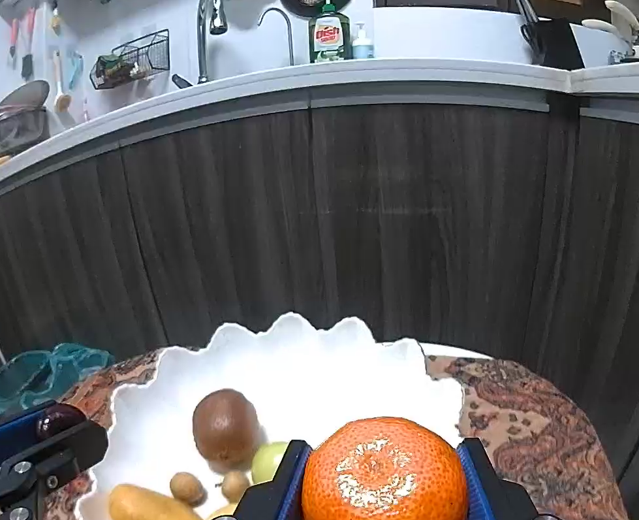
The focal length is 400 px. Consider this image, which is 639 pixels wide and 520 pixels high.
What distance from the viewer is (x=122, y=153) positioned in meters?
0.740

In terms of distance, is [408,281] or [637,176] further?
[408,281]

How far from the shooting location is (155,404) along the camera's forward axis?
12.51 inches

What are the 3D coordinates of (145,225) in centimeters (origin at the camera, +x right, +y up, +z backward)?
(-36.3, 8.6, -79.1)

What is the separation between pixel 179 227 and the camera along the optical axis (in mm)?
778

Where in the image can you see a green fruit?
[270,460]

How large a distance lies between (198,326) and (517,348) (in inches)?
26.93

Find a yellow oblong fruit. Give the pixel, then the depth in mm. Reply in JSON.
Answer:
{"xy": [153, 515], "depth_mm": 203}

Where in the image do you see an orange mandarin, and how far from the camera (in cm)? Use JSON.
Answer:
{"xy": [384, 495], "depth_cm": 7.8}

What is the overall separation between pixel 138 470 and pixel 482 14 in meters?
1.284

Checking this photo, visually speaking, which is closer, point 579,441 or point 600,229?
point 579,441

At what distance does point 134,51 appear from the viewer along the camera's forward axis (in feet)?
3.854

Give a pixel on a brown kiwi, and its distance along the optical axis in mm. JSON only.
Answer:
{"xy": [226, 424], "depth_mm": 278}

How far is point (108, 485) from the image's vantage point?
0.755 feet

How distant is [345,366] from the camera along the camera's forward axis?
0.345 m

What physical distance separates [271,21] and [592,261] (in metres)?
1.078

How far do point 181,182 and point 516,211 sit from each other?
24.19 inches

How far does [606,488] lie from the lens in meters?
0.207

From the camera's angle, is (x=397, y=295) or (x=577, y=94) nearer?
(x=577, y=94)

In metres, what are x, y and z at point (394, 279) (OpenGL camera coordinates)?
(0.137, -0.036, -0.731)

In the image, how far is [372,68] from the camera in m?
0.589
